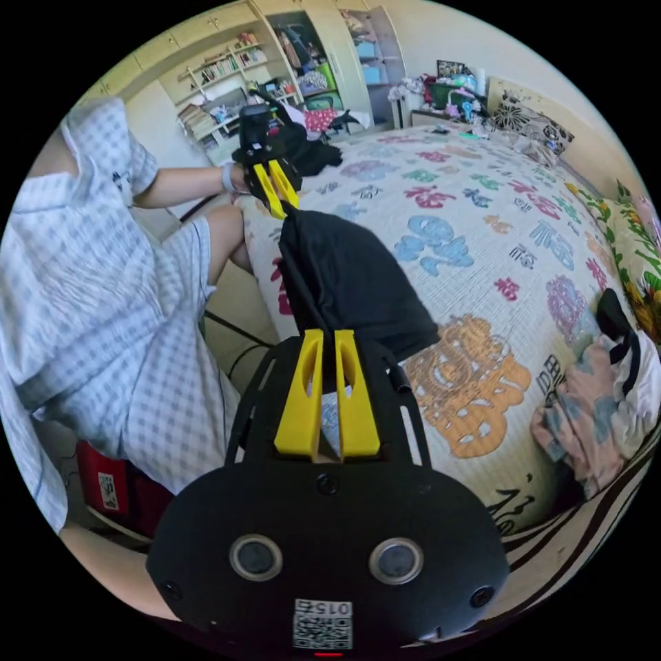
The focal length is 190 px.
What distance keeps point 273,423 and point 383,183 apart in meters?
0.56

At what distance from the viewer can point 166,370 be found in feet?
0.63

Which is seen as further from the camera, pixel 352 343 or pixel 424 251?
pixel 424 251

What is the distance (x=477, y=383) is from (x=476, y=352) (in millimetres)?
40

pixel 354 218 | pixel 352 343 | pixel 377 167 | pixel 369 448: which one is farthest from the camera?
pixel 377 167

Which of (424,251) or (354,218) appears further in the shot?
(354,218)

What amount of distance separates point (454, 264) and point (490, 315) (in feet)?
0.33

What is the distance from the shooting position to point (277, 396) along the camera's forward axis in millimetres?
76

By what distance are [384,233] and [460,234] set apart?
0.15m

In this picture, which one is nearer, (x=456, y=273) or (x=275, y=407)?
(x=275, y=407)

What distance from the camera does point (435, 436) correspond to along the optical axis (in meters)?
0.19

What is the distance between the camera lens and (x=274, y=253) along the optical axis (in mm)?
380

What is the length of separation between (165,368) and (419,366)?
326 millimetres

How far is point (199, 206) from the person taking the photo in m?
1.95

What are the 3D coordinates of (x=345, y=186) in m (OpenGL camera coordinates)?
(0.036, 0.396, -0.425)

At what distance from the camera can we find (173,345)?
0.22 metres

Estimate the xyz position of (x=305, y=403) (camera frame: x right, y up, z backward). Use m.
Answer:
(-0.010, -0.026, -0.074)

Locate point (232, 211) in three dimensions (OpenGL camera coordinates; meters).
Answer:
(-0.297, 0.373, -0.465)

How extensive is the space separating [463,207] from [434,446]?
0.45m

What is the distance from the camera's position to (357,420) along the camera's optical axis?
0.07m

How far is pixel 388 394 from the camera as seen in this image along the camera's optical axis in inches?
3.01

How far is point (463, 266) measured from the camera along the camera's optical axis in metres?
0.26

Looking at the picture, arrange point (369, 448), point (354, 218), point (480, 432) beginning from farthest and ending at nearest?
point (354, 218)
point (480, 432)
point (369, 448)
